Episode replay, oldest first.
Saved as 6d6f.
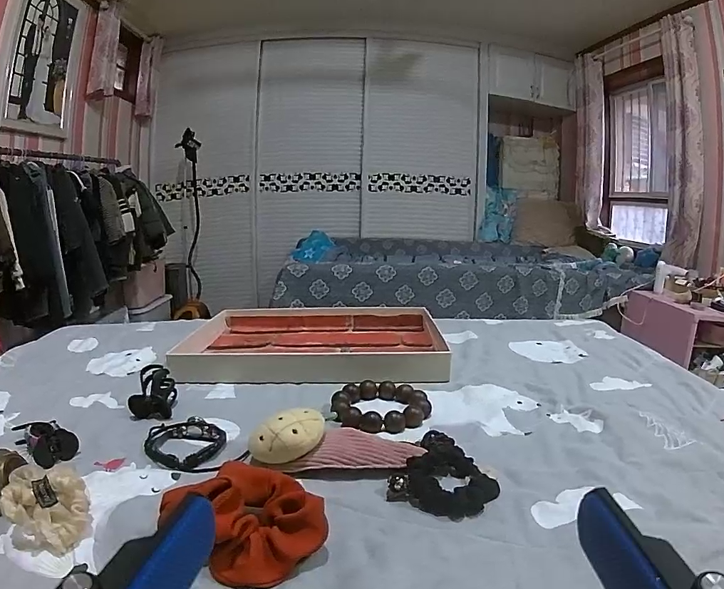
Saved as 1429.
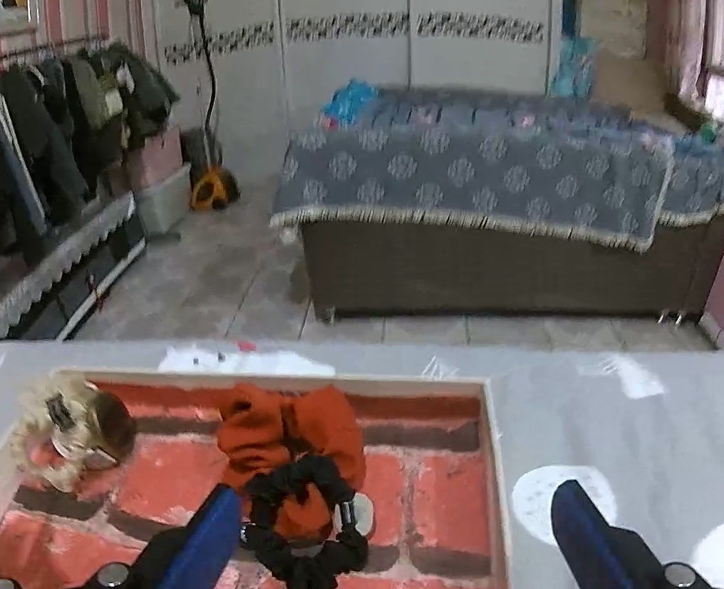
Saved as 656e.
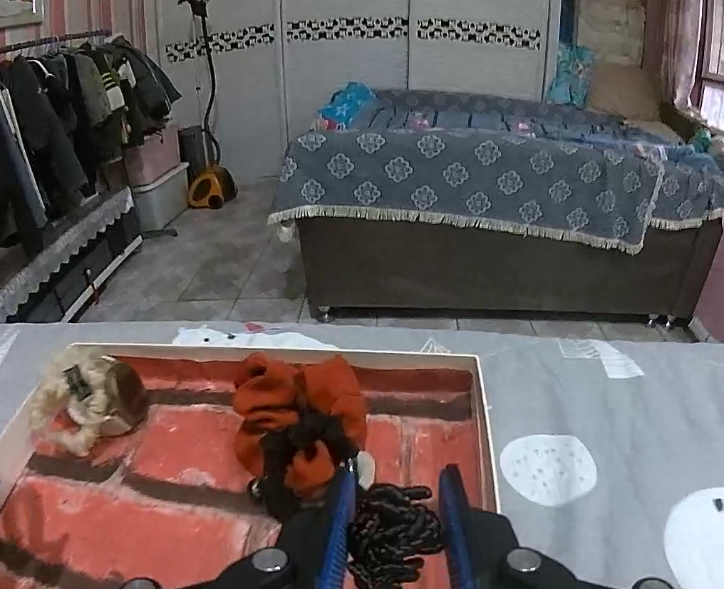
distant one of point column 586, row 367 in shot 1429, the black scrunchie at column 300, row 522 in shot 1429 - Point column 586, row 367 in shot 1429
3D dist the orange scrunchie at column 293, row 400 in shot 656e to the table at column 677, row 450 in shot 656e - 0.8 feet
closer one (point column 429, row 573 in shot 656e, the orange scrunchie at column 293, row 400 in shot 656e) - Point column 429, row 573 in shot 656e
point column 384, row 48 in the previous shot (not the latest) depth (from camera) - 9.4 feet
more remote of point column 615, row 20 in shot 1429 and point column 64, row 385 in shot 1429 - Point column 615, row 20 in shot 1429
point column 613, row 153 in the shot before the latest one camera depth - 4.0 feet
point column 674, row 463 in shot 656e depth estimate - 0.7 feet
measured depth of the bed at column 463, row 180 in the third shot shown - 4.5 feet
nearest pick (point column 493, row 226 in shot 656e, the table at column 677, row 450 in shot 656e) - The table at column 677, row 450 in shot 656e
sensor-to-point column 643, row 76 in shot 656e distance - 8.7 feet
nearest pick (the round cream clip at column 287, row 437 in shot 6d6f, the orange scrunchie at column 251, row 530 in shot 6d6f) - The orange scrunchie
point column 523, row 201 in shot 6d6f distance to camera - 12.6 feet
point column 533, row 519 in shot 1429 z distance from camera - 0.6 feet
